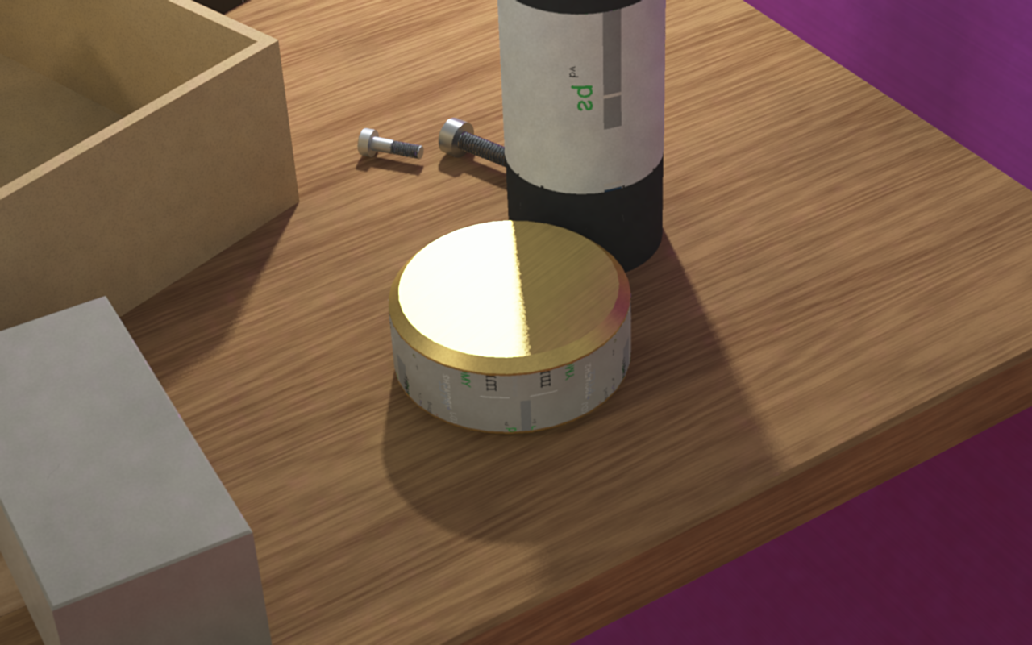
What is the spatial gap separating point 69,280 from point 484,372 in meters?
0.162

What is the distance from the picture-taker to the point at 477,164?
80.8 centimetres

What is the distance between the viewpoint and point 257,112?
0.751 m

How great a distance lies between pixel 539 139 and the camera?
0.710m

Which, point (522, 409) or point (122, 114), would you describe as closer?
point (522, 409)

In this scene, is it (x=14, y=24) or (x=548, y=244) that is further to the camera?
(x=14, y=24)

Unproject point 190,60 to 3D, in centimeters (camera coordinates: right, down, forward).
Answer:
(-12.9, -10.4, 78.1)

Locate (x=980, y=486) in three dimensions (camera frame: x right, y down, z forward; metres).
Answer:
(0.209, 0.074, 0.883)

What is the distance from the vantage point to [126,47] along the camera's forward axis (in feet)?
2.655

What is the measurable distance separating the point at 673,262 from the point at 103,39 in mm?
259

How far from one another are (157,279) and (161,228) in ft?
0.070

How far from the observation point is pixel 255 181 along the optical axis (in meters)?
0.766

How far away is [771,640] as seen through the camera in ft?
3.662

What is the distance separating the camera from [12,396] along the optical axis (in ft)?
2.052

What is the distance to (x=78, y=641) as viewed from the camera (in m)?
0.565

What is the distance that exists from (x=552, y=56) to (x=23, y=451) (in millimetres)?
226

